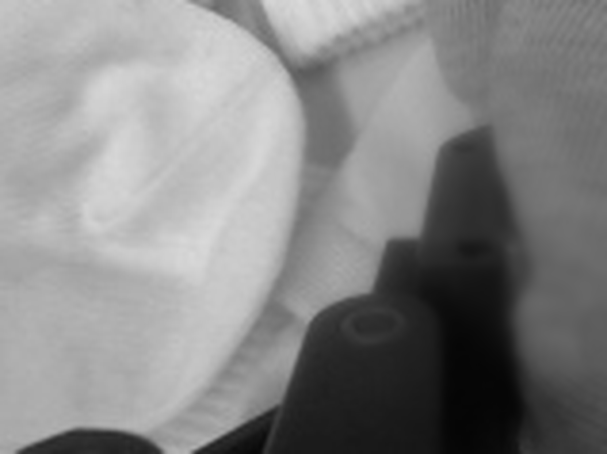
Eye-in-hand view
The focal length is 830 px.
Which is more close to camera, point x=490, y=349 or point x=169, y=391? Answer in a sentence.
Point x=490, y=349 is nearer.

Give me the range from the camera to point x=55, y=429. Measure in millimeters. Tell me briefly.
140 millimetres.

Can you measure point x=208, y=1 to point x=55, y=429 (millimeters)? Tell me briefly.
Estimated: 73 millimetres.

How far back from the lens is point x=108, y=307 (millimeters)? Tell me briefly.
About 146 millimetres from the camera.

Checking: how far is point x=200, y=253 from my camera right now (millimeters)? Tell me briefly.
About 145 millimetres.

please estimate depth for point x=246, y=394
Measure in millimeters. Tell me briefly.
143 millimetres, roughly.

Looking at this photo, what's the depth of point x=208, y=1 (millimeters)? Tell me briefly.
150 millimetres from the camera.

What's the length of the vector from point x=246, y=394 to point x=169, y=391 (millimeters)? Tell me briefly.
12 millimetres or so.

